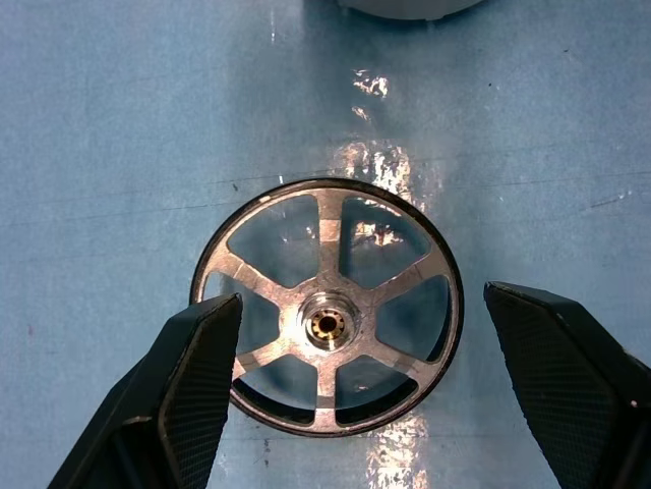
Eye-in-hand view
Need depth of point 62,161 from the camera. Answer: 6.2 inches
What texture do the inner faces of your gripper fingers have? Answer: They have a fine, ridged, grid-like texture.
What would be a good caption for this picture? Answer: A six-spoked metal wheel on a glossy blue surface, seen between two black gripper fingers.
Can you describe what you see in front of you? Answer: A metal wheel with six spokes and a dark rim lies flat on a shiny blue surface. My two black gripper fingers reach in from the lower left and lower right, and part of a grey object shows at the top edge. Bright reflections of light glint off the surface around the wheel.
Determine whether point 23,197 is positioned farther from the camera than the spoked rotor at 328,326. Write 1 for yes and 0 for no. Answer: 1
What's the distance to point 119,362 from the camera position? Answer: 6.1 inches
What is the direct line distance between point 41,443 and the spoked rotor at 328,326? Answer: 5.2 inches
